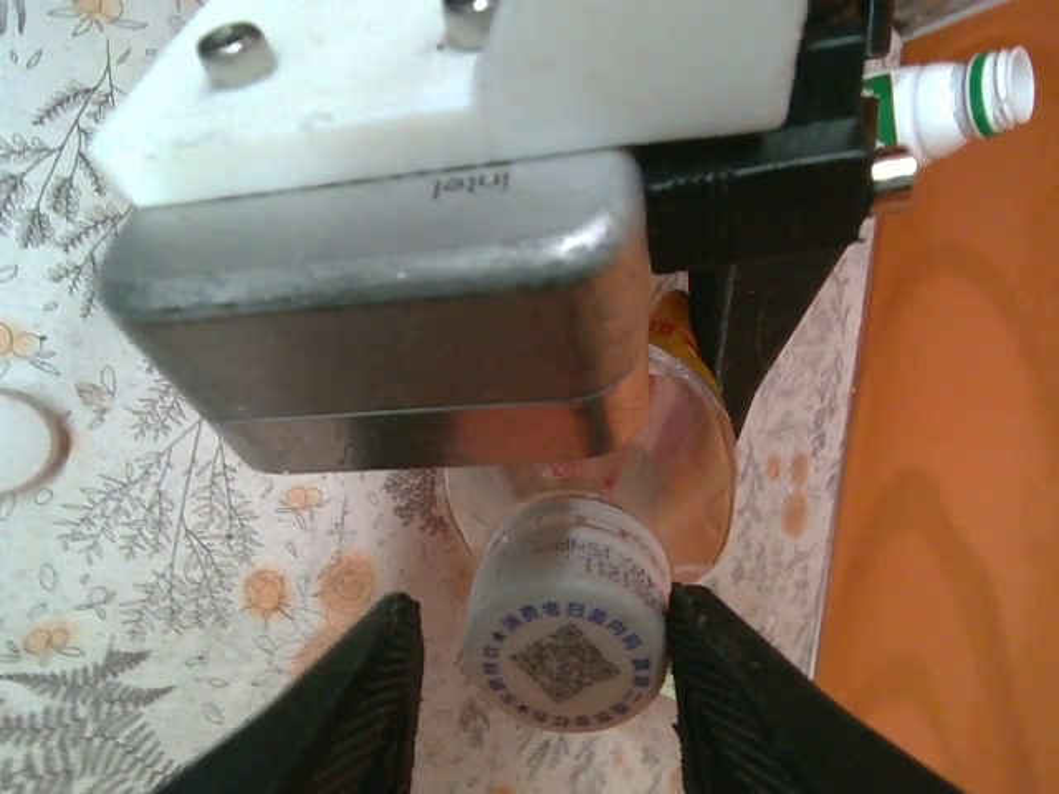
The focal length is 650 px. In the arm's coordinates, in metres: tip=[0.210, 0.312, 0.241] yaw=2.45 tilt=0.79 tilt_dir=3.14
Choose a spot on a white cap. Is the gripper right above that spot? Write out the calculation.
White cap: at (565, 645)
Where the gripper would land: (545, 618)
Error right in the picture ≈ -0.004 m
Error up in the picture ≈ 0.000 m
Picture right, in the arm's axes = (cos(yaw), sin(yaw)) = (cos(2.45), sin(2.45)) = (-0.770, 0.638)
Picture up, in the arm's axes = (-sin(yaw), cos(yaw)) = (-0.638, -0.770)
Move = error right × picture right + error up × picture up = -0.004 × (-0.770, 0.638) + 0.000 × (-0.638, -0.770) = (0.003, -0.003) m
Goal = tip + move = (0.210, 0.312) + (0.003, -0.003) = (0.213, 0.309) m
Length of the move = √(0.003² + (-0.003)²) = 0.004 m
Lined up (within 0.02 m)? 0.004 < 0.02, so yes
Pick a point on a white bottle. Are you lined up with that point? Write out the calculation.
White bottle: at (935, 106)
Where the gripper would land: (545, 618)
Error right in the picture ≈ 0.299 m
Error up in the picture ≈ 0.178 m
Picture right, in the arm's axes = (cos(yaw), sin(yaw)) = (cos(2.45), sin(2.45)) = (-0.770, 0.638)
Picture up, in the arm's axes = (-sin(yaw), cos(yaw)) = (-0.638, -0.770)
Move = error right × picture right + error up × picture up = 0.299 × (-0.770, 0.638) + 0.178 × (-0.638, -0.770) = (-0.344, 0.054) m
Goal = tip + move = (0.210, 0.312) + (-0.344, 0.054) = (-0.134, 0.366) m
Length of the move = √((-0.344)² + 0.054²) = 0.348 m
Lined up (within 0.02 m)? 0.348 ≥ 0.02, so no
